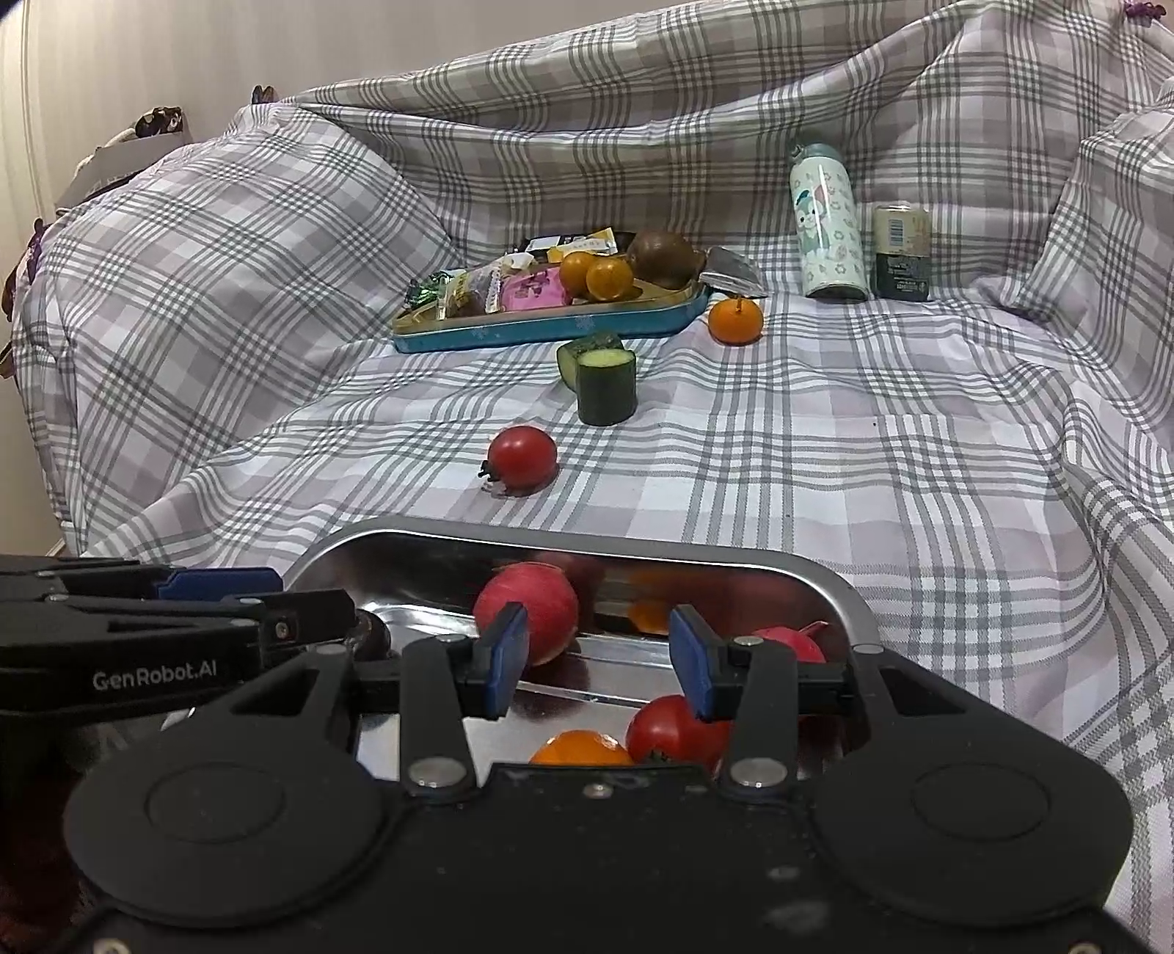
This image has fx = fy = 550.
### Which side is the tangerine at pixel 736,320 on compared to the loose tomato at pixel 523,457 in the image, right or left?
right

### Taking the orange fruit at pixel 580,749 as the reference, is the blue tin tray at pixel 544,331 closer or farther from the camera's point of view?
farther

### To place the blue tin tray at pixel 544,331 at the tangerine at pixel 736,320, which direction across the image would it travel, left or right?
right

